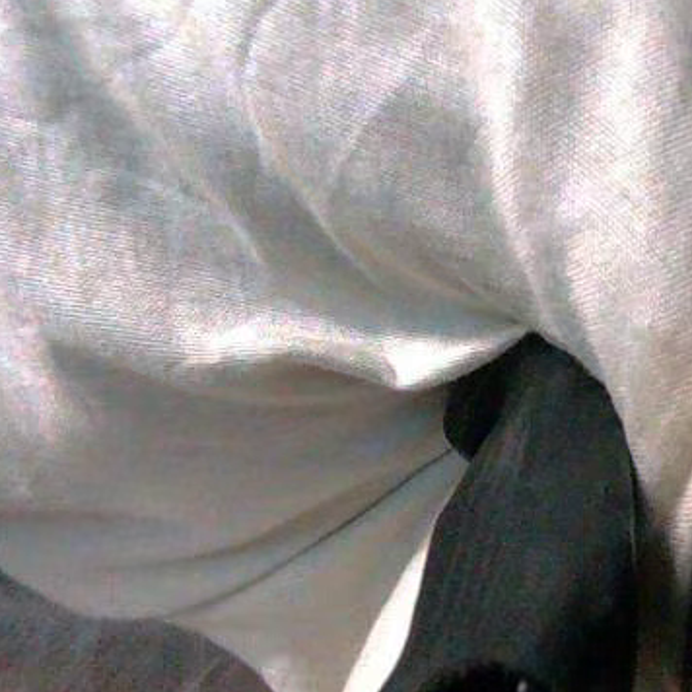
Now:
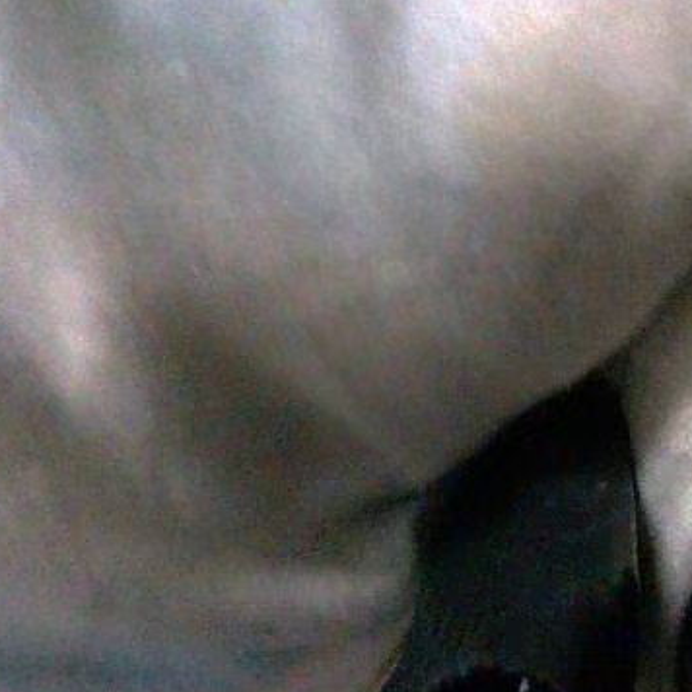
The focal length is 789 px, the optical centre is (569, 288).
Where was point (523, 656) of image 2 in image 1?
on the gripper
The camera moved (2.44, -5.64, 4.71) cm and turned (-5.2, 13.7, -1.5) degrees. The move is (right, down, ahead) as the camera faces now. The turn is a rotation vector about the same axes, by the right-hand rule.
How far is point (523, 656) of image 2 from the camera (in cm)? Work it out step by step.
In image 1: it moves with the camera, so can't triangulate
Estimated depth: about 5.6 cm
